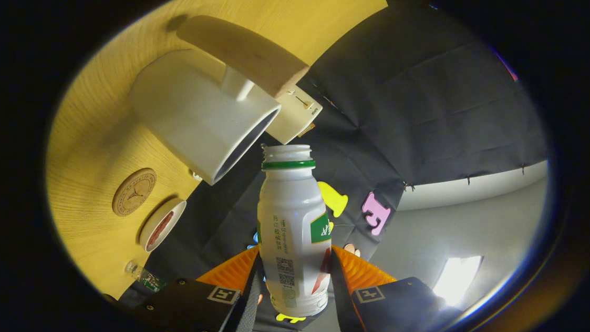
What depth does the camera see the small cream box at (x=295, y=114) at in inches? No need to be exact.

20 inches.

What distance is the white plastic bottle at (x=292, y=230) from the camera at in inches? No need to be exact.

4 inches.

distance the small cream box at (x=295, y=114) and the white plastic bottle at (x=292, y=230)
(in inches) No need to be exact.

19 inches.

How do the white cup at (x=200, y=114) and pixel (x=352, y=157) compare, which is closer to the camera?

The white cup at (x=200, y=114).

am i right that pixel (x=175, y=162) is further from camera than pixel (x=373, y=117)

No.

